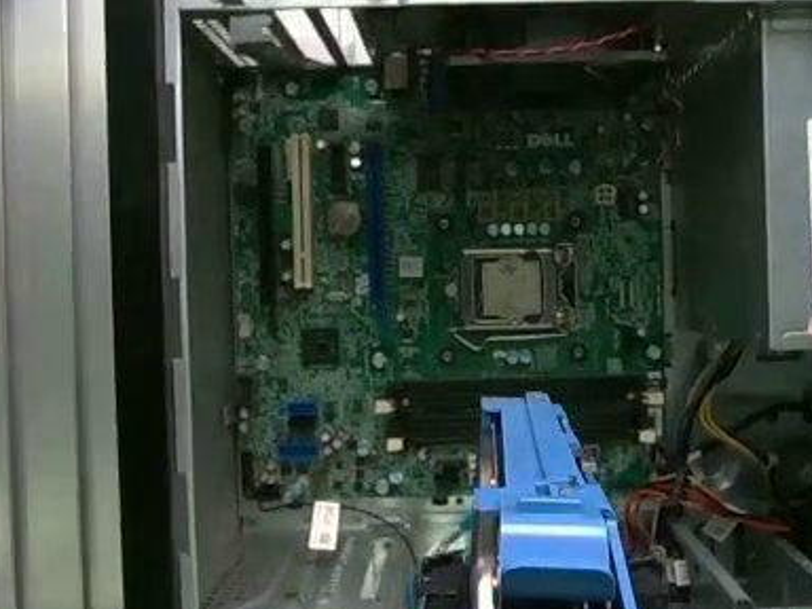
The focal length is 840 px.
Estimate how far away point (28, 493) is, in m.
0.487
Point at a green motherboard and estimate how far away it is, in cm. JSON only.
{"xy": [447, 248], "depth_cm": 47.2}
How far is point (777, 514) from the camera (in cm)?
47.4
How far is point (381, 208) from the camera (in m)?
0.466
